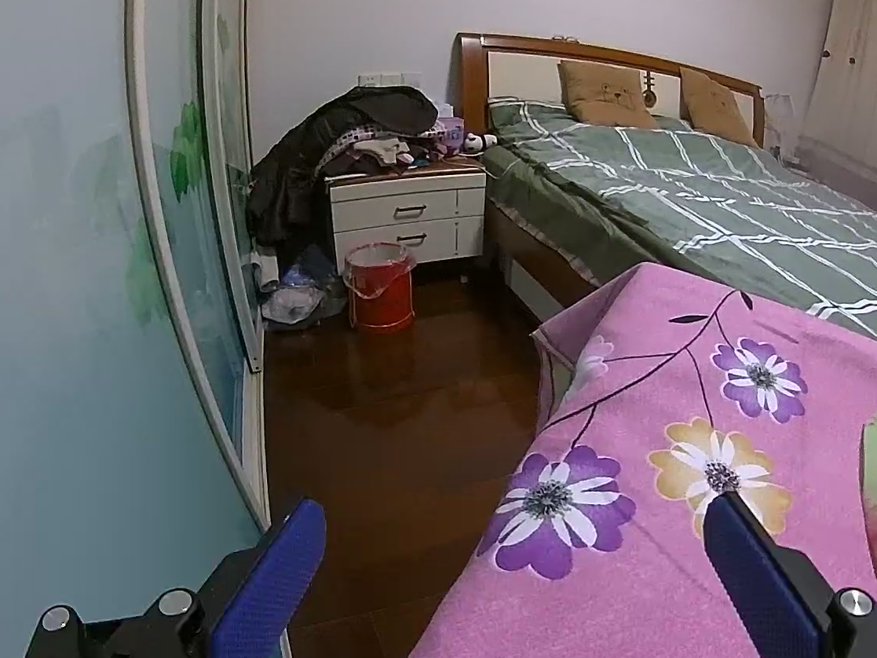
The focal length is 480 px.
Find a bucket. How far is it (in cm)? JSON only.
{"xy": [378, 286], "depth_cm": 157.7}
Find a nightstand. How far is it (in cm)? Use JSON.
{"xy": [403, 218], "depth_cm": 168.7}
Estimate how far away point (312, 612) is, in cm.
85.8
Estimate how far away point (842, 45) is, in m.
2.123
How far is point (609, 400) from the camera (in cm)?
24.6
